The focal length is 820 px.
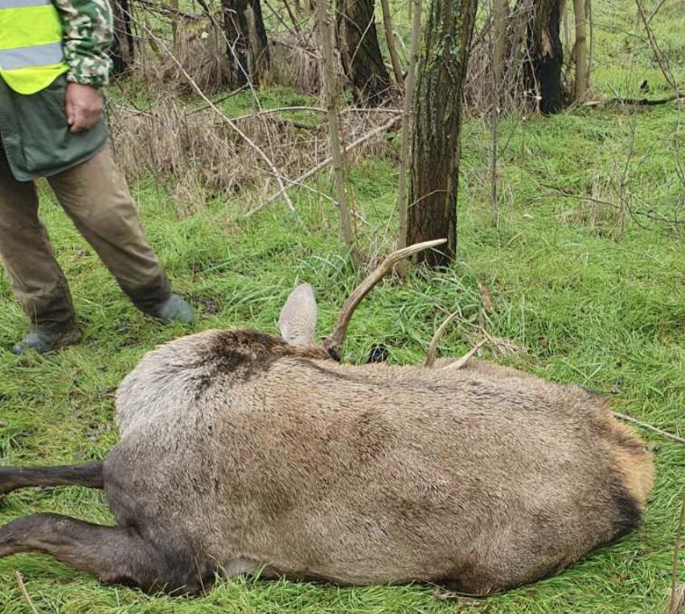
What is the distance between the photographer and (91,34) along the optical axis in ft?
15.0

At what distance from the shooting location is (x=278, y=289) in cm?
579

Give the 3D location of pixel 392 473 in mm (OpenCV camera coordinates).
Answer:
(205, 681, 3348)

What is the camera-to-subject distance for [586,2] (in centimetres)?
926

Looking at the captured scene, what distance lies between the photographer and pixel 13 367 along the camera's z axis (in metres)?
5.09

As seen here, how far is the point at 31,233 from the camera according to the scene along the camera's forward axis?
5.09 meters

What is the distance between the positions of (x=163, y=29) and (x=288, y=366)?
8.13m

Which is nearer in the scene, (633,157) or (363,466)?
(363,466)

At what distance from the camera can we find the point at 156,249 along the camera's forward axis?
6.48 metres

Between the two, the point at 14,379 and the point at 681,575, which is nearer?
the point at 681,575

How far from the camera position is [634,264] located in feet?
19.6

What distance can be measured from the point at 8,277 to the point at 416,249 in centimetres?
289

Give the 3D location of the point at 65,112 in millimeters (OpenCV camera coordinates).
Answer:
(-1567, -1103, 4637)

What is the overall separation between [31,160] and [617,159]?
18.1 feet

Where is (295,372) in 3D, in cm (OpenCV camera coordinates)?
(-21, 29, 361)

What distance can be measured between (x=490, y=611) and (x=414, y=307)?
97.8 inches

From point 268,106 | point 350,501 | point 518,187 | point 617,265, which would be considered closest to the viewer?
point 350,501

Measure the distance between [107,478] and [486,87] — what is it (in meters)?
6.23

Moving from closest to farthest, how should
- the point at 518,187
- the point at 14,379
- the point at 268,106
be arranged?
the point at 14,379 < the point at 518,187 < the point at 268,106

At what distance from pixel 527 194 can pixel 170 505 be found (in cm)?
490

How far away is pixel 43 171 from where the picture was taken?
15.3 ft

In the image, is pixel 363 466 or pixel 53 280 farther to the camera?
pixel 53 280

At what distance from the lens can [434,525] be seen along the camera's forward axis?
10.9ft
